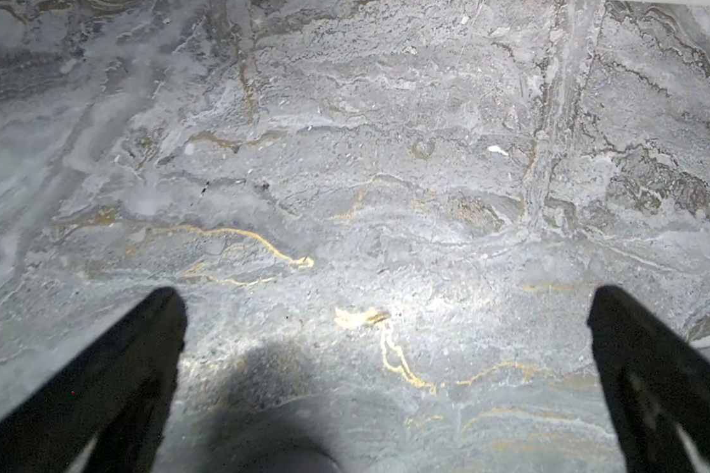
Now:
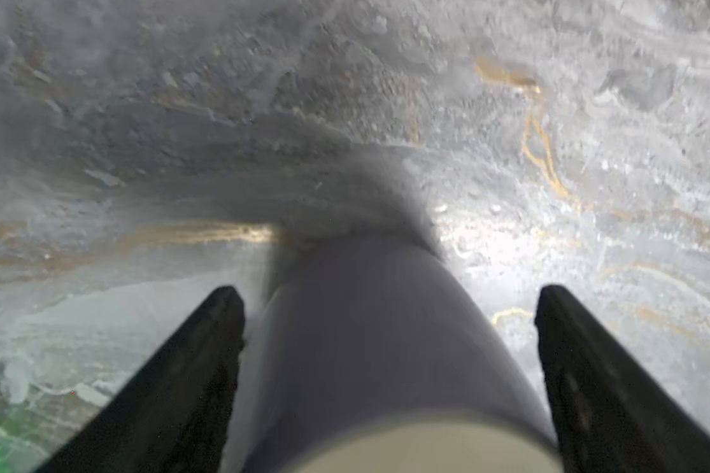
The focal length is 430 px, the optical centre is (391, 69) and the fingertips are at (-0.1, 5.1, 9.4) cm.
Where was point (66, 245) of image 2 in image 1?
out of view
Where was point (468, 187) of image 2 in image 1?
[350, 410]
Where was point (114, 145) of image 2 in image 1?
out of view
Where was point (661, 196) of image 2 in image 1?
[490, 356]
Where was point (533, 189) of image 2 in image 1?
[398, 391]
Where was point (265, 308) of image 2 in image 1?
out of view
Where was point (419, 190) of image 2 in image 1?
[312, 428]
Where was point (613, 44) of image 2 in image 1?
[432, 264]
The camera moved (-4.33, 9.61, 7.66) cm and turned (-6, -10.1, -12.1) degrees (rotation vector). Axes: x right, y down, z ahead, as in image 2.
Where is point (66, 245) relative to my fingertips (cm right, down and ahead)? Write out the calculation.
Same point in image 1: out of view, so can't triangulate
Depth by eye: about 14.7 cm
Right of the camera: about -11.1 cm
Down from the camera: about 5.7 cm
Offset = (right, down, depth) - fingertips = (-11.1, 5.7, 14.7) - (-0.1, 5.1, 9.4) = (-11.0, 0.6, 5.3) cm
Would closing now pinch that exact spot? no
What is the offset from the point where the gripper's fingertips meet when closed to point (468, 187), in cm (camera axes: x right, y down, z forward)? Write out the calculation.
Same point in image 1: (350, 410)
Lens distortion: small, but non-square pixels can throw off triangulation
Depth by eye: about 16.9 cm
Right of the camera: about 3.0 cm
Down from the camera: about 4.4 cm
Offset = (right, down, depth) - fingertips = (3.0, 4.4, 16.9) - (-0.1, 5.1, 9.4) = (3.1, -0.7, 7.5) cm
Would closing now pinch that exact spot? no
